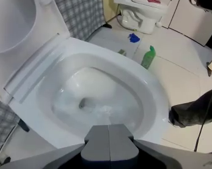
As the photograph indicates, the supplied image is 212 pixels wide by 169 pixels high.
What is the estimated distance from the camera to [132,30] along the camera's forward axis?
1147 mm

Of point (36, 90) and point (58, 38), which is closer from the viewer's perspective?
point (36, 90)

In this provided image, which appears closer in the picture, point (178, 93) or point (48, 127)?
point (48, 127)

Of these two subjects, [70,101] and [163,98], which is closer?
[163,98]

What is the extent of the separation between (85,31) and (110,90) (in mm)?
788

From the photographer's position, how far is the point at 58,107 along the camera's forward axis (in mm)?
353

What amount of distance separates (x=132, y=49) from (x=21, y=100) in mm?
1004

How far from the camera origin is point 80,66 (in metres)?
0.38

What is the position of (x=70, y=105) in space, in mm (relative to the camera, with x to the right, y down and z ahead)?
(-163, 94, 399)

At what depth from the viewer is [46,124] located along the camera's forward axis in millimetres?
201

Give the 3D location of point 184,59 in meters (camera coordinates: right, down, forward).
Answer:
(0.945, -0.321, 0.903)

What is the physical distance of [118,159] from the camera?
58 mm

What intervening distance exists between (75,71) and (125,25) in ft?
3.75

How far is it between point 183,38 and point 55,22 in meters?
1.74

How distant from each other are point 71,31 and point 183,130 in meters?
1.21

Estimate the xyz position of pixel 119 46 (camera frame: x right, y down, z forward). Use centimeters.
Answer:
(14.7, -42.7, 98.2)

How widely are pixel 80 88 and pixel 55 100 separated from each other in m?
0.12

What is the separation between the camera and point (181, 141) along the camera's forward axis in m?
0.48

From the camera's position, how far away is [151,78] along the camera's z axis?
0.851 ft

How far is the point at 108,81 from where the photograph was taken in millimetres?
411

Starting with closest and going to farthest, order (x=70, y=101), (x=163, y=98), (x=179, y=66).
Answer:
(x=163, y=98) < (x=70, y=101) < (x=179, y=66)

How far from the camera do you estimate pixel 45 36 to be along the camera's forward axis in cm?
29.2

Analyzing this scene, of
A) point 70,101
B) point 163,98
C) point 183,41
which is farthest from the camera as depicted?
point 183,41
